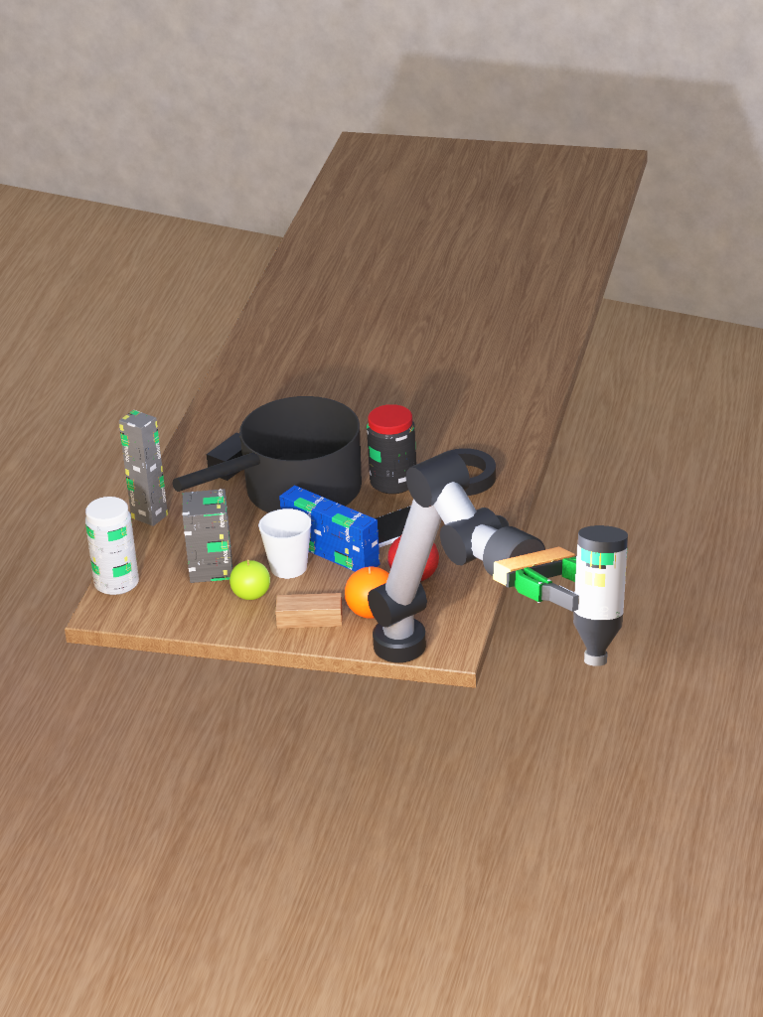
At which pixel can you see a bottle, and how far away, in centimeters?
(600, 588), 317.3 centimeters

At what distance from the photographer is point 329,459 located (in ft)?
13.089

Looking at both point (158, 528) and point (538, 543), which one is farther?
point (158, 528)

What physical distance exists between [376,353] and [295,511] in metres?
0.641

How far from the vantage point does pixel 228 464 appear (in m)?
3.960

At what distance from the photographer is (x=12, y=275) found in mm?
6600

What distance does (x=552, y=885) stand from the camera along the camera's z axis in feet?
14.952

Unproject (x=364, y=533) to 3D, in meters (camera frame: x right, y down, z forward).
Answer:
(-0.027, 0.040, 3.855)

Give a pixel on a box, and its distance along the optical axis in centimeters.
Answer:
[143, 467], 398.0 centimeters

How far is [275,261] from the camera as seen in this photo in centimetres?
477.1

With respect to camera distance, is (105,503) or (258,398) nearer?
(105,503)

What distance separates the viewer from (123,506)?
12.577ft

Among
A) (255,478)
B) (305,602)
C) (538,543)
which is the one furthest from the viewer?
(255,478)

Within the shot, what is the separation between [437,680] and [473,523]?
0.394 m

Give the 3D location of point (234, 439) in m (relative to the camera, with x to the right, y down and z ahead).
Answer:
(-0.251, -0.118, 4.178)

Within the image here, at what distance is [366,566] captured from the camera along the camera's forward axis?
12.767ft

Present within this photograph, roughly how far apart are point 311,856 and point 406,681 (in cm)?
55.3

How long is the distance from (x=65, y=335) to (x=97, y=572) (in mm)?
2542

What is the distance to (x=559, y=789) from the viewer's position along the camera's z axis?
188.13 inches
